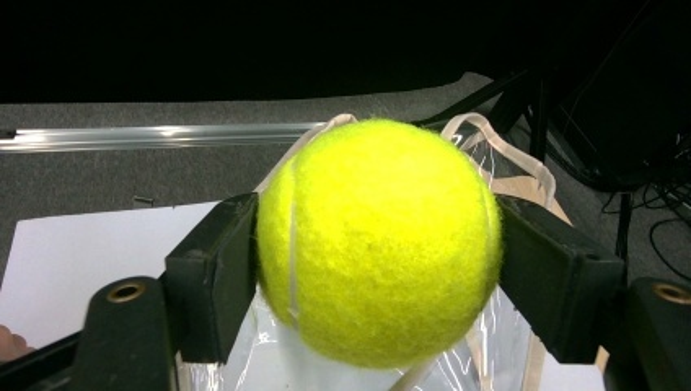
What's the depth of the ball at <378, 240> in this frame? Use metres. 0.072 m
What's the z-distance of the surface at <343, 305> from the camera? Use metres. 0.076 m
Report the depth value at the surface at <228, 116>. Use metres. 1.306 m
Verify: the surface at <284, 298> has smaller depth from the camera than the surface at <160, 163>. yep
